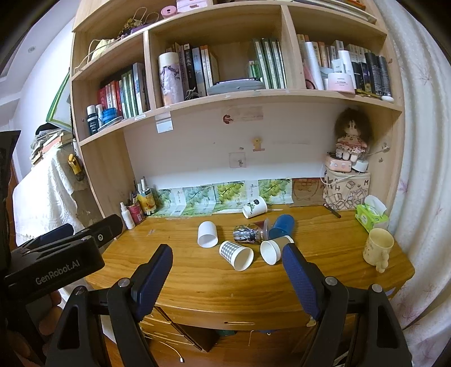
The estimate for the length of the checked cup is 10 cm.
The breadth of the checked cup is about 6 cm.
From the desk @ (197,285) to the checked cup @ (236,255) it is 14 cm.
